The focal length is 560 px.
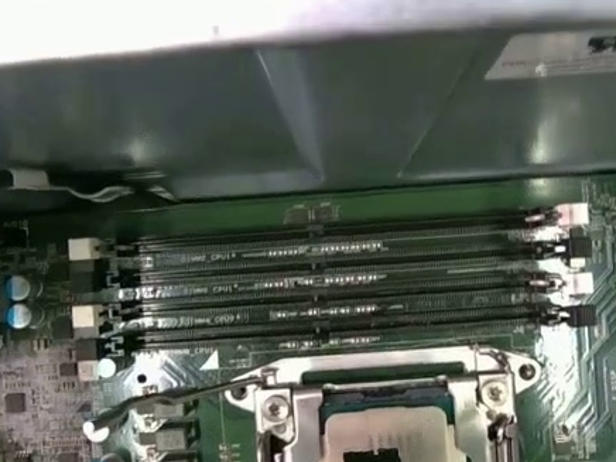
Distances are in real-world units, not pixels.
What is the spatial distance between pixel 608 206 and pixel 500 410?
7.5 cm

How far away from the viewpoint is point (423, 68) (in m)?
0.076

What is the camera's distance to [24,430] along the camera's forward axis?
187 millimetres

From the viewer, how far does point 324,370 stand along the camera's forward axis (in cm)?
17.9

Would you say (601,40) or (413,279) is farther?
(413,279)

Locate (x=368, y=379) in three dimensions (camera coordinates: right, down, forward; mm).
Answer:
(19, 48, 178)

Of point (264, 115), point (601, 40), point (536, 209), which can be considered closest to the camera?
point (601, 40)

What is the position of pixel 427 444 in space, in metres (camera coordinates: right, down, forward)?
(0.037, 0.067, 0.170)

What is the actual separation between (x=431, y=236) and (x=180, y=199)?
8.3 cm

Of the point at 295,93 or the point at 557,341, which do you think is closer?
the point at 295,93

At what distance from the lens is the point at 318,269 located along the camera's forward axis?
182 mm

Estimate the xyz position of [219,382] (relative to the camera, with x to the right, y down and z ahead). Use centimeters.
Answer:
(-2.9, 5.0, 18.4)

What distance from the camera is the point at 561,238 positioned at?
6.54 inches

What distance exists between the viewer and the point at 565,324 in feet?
0.540

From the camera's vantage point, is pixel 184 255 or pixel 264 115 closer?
pixel 264 115

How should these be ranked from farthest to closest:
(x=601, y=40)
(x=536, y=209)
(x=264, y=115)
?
(x=536, y=209) → (x=264, y=115) → (x=601, y=40)

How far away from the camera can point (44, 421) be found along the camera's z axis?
0.186 m

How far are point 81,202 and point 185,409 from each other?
74 millimetres

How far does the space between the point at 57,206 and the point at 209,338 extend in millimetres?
65

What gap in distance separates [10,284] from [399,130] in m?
0.136

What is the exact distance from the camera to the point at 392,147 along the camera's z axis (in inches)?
5.09

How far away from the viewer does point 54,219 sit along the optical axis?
0.622 feet
